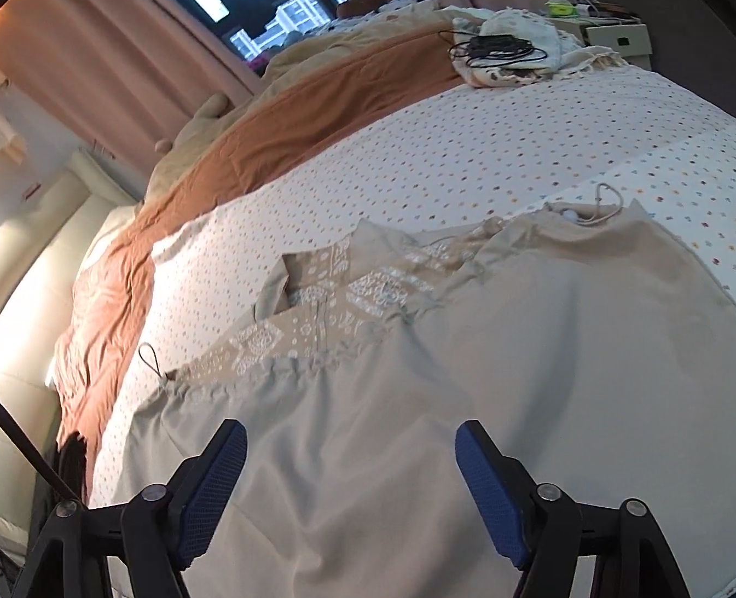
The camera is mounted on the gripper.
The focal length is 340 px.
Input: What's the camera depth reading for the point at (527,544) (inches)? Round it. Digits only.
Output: 2
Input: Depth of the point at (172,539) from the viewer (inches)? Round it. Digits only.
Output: 2
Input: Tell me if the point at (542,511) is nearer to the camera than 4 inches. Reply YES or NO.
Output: YES
